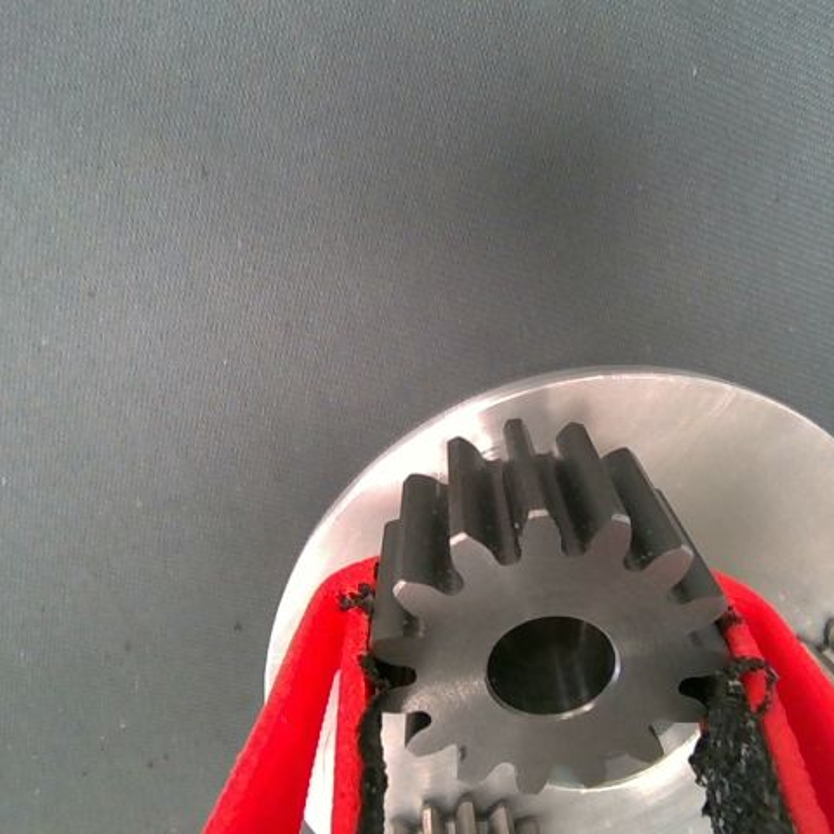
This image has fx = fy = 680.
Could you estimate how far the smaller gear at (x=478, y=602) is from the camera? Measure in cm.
7.6 cm
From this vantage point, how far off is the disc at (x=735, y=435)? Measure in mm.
126 mm
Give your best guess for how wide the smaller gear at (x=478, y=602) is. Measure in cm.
3.8 cm
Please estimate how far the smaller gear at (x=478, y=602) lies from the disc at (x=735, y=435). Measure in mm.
72 mm
